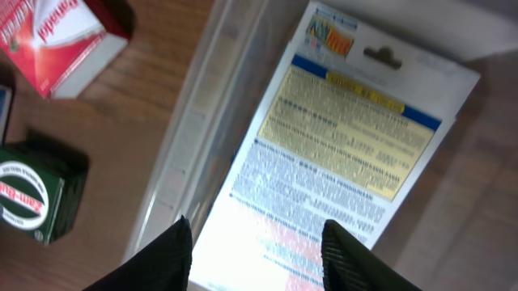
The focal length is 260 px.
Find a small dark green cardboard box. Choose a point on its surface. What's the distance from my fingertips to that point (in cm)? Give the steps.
Where the fingertips would meet: at (256, 240), depth ≈ 9.5 cm
Small dark green cardboard box: at (42, 180), depth ≈ 19.8 cm
Forward = object depth - fingertip depth = 19.8 - 9.5 = 10.3 cm
Right of the fingertips ≈ -16.3 cm
Down from the fingertips ≈ -0.7 cm
Straight-line distance = √(forward² + right² + down²) = √(10.3² + (-16.3)² + (-0.7)²) = 19.3 cm
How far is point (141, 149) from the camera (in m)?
0.209
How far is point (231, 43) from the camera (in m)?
0.184
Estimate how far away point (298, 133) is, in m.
0.154
